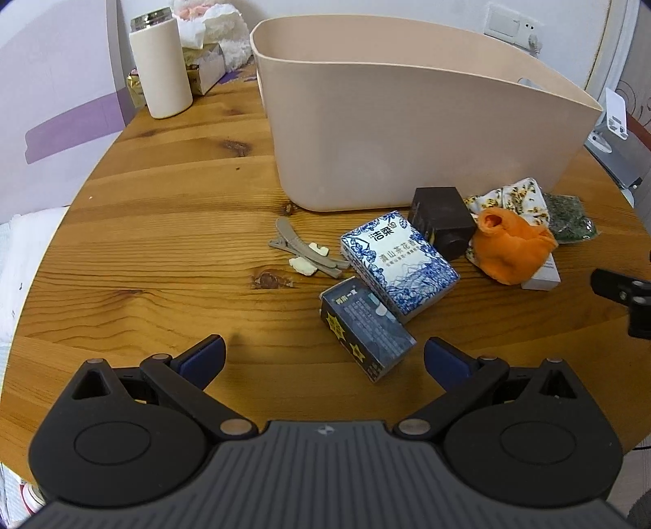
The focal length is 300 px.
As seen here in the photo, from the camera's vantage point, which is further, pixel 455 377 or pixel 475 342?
pixel 475 342

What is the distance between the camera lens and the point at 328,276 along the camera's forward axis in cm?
19.5

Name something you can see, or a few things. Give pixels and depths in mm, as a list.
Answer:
- round wooden table (163, 252): 205 mm

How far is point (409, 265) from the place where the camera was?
0.173 meters

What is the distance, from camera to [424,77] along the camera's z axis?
0.127 m

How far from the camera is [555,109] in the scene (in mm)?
144

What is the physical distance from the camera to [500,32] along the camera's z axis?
45.3 centimetres

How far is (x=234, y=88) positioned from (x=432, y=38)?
28.7 cm

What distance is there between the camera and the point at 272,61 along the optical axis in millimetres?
125

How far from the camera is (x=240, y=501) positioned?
0.038m

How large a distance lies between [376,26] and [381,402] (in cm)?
35.1

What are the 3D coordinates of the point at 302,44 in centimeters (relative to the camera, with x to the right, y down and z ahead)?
(-2.6, -23.3, 25.8)

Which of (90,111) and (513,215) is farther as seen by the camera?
(90,111)

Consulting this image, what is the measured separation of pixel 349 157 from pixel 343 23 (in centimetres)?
20.4

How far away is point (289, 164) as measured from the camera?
0.186m

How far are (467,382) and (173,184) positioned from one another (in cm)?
27.5

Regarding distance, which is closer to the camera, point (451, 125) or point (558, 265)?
point (451, 125)

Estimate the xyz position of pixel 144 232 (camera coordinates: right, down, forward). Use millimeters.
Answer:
(-150, -27, 217)
